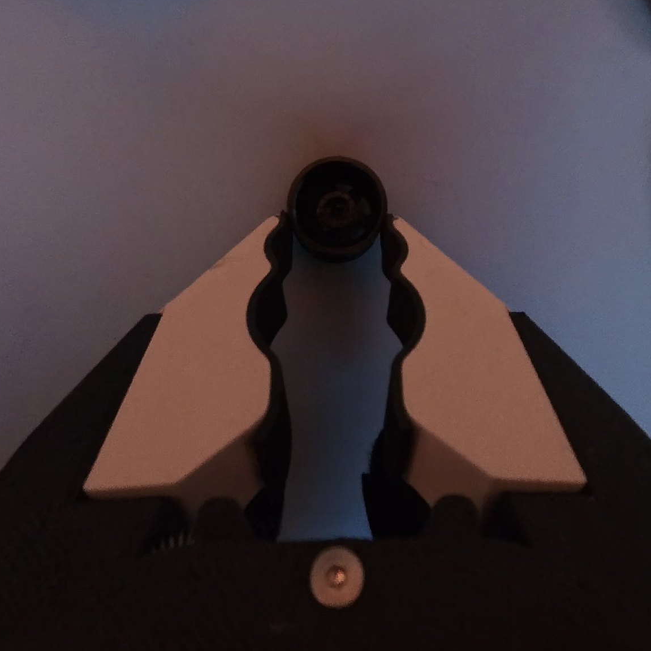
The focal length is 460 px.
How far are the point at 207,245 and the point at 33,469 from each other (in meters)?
0.092

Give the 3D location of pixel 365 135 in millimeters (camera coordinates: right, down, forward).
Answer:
(15, -70, 156)

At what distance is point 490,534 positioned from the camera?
0.234ft

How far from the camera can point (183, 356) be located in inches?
3.41

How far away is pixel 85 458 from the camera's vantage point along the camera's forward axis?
0.072 m

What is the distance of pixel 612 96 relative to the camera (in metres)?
0.169

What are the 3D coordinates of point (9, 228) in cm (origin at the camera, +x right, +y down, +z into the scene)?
(-9.7, -3.1, 14.1)

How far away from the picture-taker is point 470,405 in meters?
0.076

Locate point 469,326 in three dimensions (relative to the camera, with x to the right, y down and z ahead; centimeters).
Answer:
(2.9, -0.1, 9.0)

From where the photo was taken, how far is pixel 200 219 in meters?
0.149

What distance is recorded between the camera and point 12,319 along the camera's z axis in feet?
0.466

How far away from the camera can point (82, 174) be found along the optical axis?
0.471ft

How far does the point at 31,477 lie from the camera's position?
0.070 m
